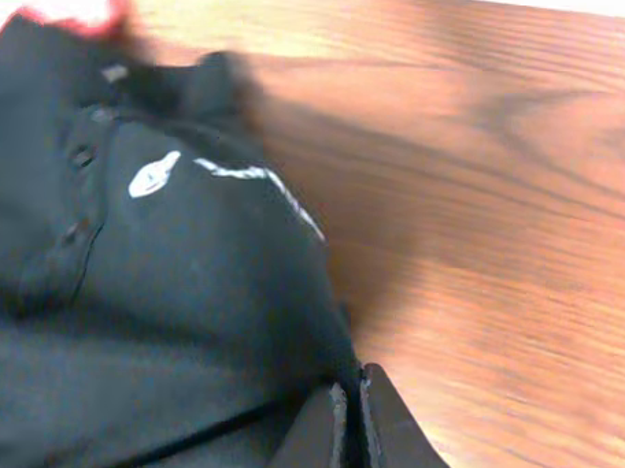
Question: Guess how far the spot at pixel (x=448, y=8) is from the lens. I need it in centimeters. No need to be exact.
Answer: 33 centimeters

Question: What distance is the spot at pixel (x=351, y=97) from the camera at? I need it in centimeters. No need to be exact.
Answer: 33 centimeters

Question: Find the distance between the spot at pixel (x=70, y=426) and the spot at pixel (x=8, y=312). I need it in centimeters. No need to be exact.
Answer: 8 centimeters

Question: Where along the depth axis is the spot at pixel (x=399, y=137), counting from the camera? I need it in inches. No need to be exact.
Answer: 12 inches

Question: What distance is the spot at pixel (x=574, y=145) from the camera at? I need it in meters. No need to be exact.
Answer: 0.28 meters

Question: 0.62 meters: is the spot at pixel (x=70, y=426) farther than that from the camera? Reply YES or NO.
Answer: NO

